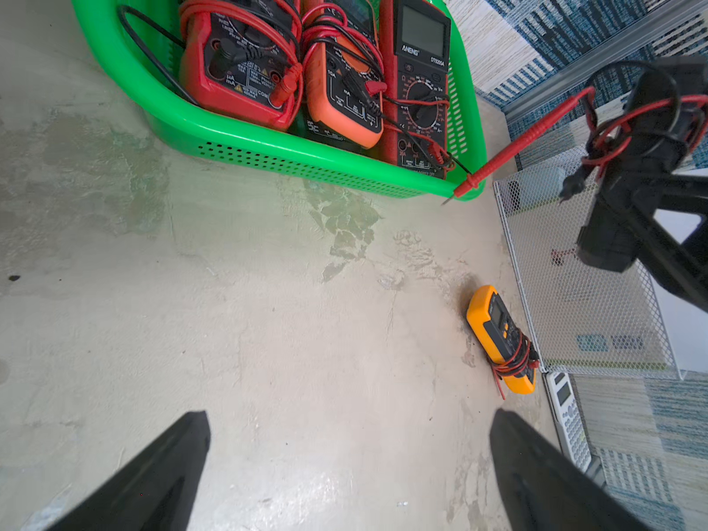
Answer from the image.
The green basket at 290,155 to the yellow multimeter at 501,340, how far in cm? No need to be exact.
About 35 centimeters.
Find the distance between the black multimeter at 644,124 and the surface at 419,72. (in cm) No need to be exact.
About 20 centimeters.
What depth does the camera see the surface at 97,364 at in cm? No need to be exact.
About 19 centimeters.
Compared with the green basket at 290,155, is the surface at 576,430 farther from the camera?
Yes.
Seen from the camera, which is farther off, the yellow multimeter at 501,340 or the surface at 563,291?
The surface at 563,291.
Of the surface at 681,348 and the black multimeter at 644,124, which one is farther from the camera?
The surface at 681,348.
how far away is the surface at 419,72 from the camera in this shot
(in cm) No need to be exact.
About 31 centimeters.
